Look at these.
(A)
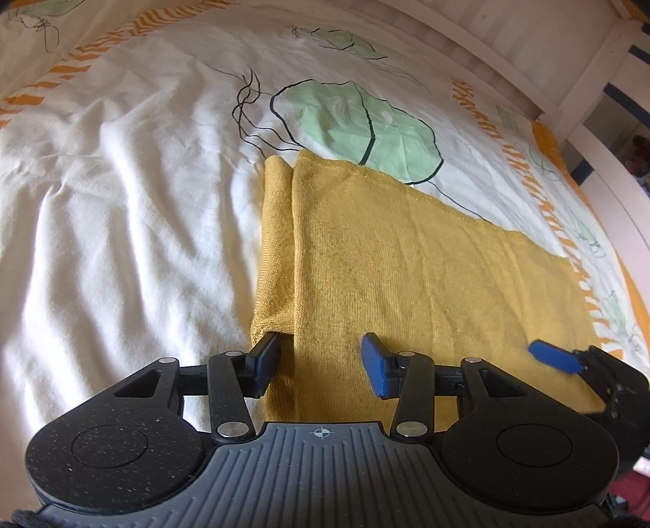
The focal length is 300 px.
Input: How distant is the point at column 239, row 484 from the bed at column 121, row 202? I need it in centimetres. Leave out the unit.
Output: 17.7
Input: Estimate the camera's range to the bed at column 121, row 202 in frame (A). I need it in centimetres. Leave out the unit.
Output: 15.6
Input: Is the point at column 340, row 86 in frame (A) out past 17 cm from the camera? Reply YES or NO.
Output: YES
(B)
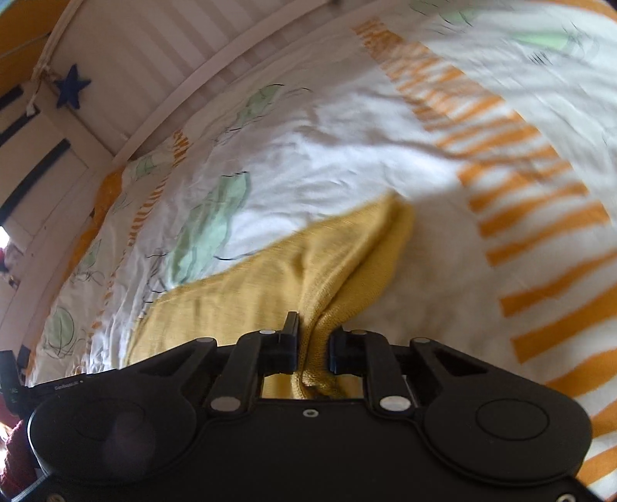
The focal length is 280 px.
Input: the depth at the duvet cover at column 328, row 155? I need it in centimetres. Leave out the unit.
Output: 35.2
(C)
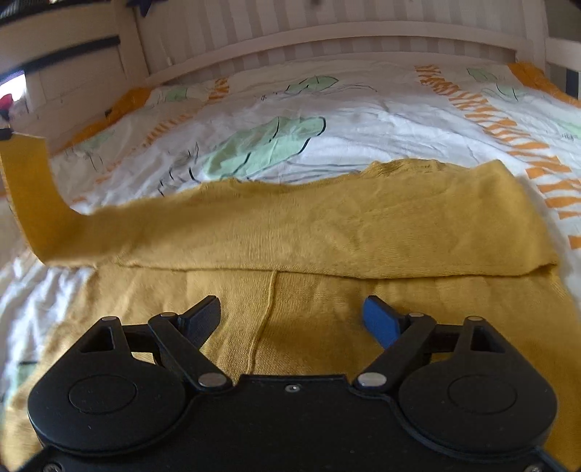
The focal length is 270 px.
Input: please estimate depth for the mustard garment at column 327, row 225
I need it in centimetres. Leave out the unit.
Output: 20.5
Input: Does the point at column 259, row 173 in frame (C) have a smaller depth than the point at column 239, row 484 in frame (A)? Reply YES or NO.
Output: NO
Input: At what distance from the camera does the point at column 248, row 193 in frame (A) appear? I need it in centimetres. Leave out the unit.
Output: 20.3
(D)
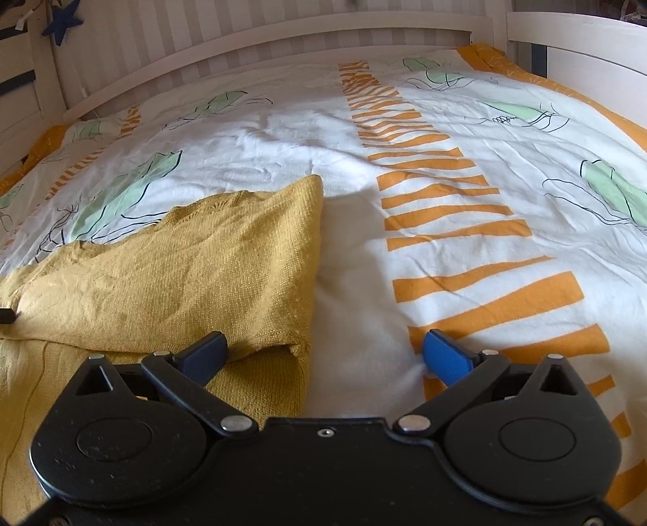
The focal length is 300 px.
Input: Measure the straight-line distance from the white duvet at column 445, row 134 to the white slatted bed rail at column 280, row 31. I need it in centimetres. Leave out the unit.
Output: 90.9
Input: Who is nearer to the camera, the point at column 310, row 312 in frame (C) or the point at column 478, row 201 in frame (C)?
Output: point at column 310, row 312 in frame (C)
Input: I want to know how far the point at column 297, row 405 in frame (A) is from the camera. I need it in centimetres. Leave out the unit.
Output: 13.0
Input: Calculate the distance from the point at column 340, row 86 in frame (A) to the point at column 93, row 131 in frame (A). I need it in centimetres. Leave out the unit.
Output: 37.2
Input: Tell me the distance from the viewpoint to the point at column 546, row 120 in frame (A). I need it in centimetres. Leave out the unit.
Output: 95.2
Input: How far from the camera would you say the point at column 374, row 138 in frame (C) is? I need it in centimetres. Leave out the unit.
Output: 34.4
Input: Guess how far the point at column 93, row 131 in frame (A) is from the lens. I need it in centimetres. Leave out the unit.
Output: 17.9
